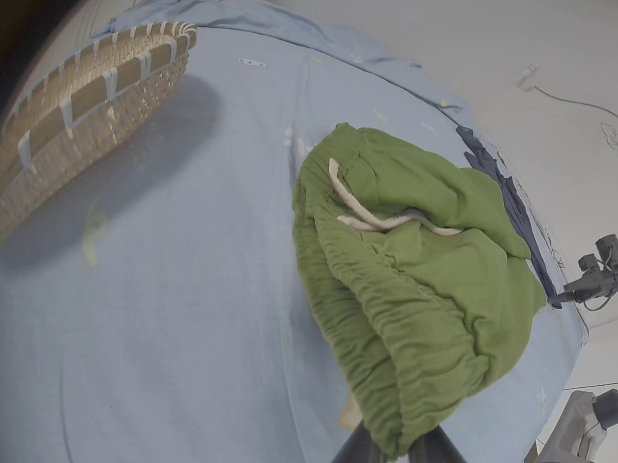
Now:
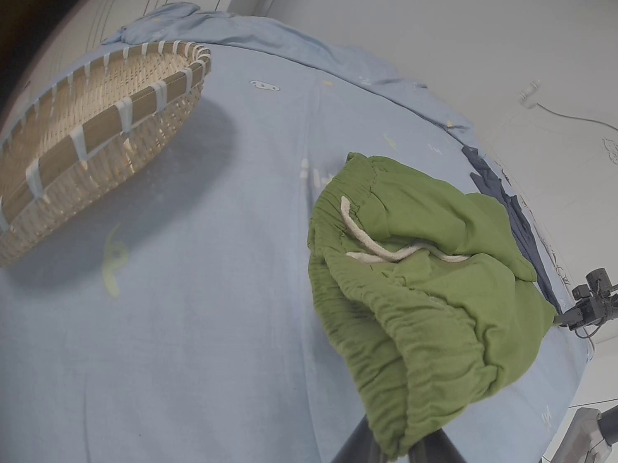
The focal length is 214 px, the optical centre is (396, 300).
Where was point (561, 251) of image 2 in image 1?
[556, 234]
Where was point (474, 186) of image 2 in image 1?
[468, 164]
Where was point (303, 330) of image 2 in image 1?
[280, 295]
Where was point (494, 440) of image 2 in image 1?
[488, 419]
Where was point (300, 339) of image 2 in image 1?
[277, 305]
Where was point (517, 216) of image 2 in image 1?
[511, 196]
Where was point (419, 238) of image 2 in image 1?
[410, 206]
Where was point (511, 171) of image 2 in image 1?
[506, 154]
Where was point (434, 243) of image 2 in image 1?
[425, 213]
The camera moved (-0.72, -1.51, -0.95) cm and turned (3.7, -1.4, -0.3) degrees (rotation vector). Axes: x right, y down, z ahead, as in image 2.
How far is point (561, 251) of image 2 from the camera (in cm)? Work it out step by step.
Match in image 1: (556, 234)
Lens distortion: too large to triangulate
Depth ≈ 81.3 cm
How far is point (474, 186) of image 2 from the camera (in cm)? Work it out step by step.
Match in image 1: (468, 164)
Lens distortion: too large to triangulate
Depth ≈ 53.3 cm
